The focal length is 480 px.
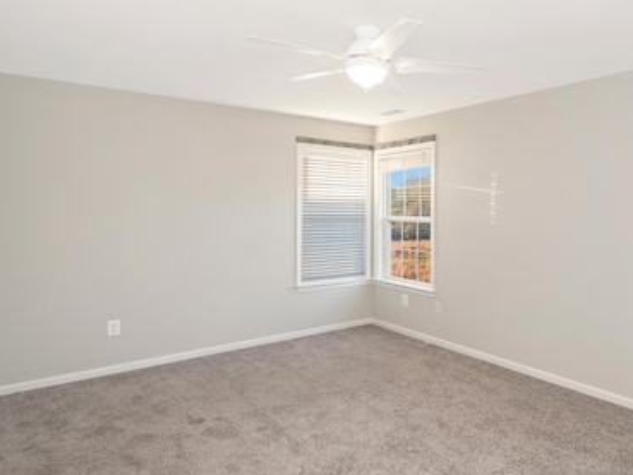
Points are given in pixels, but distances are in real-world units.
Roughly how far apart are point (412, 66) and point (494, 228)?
6.78 ft

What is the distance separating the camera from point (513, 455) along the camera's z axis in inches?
102

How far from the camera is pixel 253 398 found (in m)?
3.64

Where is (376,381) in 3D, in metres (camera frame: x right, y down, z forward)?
(0.51, 1.19, 3.87)

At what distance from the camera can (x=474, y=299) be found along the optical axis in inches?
173

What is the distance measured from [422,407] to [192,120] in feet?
10.6

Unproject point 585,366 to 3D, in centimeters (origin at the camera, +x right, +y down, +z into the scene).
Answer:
(209, 99, 341)

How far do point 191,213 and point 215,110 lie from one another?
100 cm

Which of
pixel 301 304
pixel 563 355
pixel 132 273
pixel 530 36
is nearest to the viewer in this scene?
pixel 530 36

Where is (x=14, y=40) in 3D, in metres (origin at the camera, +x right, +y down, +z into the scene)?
(-1.78, -1.18, 3.20)

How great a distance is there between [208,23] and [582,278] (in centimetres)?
309

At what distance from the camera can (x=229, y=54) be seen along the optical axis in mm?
3223

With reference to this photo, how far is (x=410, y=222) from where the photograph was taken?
17.5ft

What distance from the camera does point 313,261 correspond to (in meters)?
5.40

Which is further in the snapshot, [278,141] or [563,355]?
[278,141]

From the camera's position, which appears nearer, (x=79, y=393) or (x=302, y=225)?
(x=79, y=393)

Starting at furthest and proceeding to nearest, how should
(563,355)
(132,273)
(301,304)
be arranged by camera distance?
1. (301,304)
2. (132,273)
3. (563,355)

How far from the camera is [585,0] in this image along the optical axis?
217cm

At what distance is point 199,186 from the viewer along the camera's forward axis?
4682mm

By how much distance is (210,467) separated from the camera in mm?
2690

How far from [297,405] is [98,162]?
257 cm

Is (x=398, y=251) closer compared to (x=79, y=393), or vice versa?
(x=79, y=393)

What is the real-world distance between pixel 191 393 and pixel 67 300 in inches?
50.9
